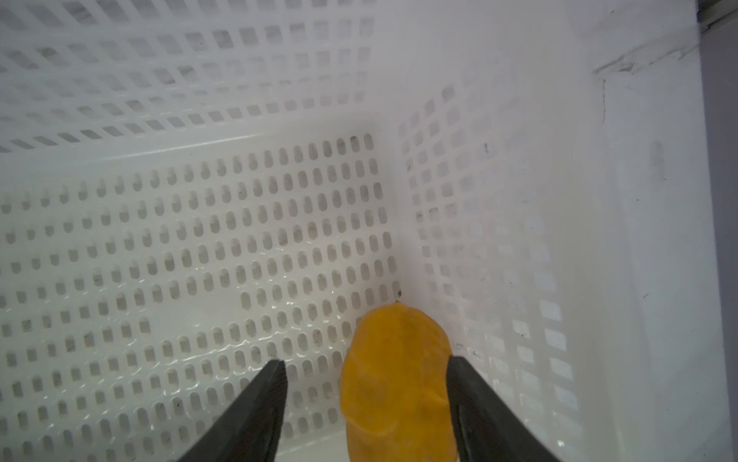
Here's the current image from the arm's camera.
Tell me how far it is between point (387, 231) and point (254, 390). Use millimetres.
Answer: 121 mm
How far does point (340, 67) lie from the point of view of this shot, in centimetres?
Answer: 13.9 cm
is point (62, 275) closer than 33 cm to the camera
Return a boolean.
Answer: true
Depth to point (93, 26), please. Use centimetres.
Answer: 9.6 cm
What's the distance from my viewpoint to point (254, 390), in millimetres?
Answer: 76 mm
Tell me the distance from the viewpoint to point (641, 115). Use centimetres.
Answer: 20.5 cm
